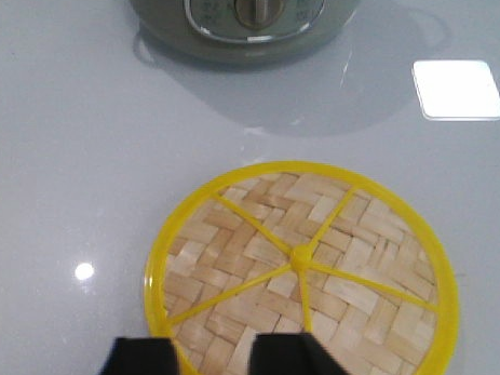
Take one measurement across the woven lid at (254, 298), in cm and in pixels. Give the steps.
Physical size: about 21.9 cm
Endpoints: (147, 313), (451, 273)
Size in pixels = sqrt((451 - 147)^2 + (313 - 273)^2) = 307 px
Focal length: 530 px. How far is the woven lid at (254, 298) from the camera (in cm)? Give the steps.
Depth = focal length * physical size / size in pixels = 530 * 21.9 / 307 = 37.8 cm
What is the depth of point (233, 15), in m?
0.460
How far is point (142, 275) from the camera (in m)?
0.410
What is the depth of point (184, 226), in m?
0.408
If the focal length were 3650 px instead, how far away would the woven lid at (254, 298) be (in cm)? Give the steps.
Depth = focal length * physical size / size in pixels = 3650 * 21.9 / 307 = 260.4 cm
